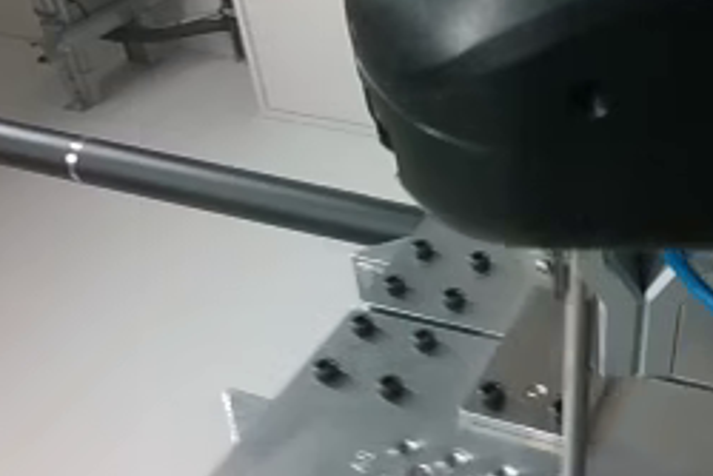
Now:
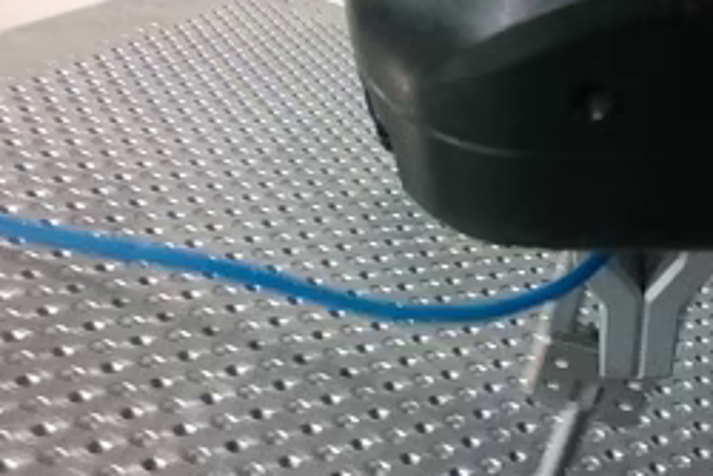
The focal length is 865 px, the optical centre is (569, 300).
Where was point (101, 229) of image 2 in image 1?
out of view
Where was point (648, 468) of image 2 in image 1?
out of view
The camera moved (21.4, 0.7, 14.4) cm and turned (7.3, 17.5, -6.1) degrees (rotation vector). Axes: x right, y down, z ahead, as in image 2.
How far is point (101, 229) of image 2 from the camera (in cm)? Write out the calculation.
In image 1: out of view, so can't triangulate
Estimated depth ≈ 41.0 cm
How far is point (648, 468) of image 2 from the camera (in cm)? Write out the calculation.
In image 1: out of view, so can't triangulate
Estimated depth ≈ 37.3 cm
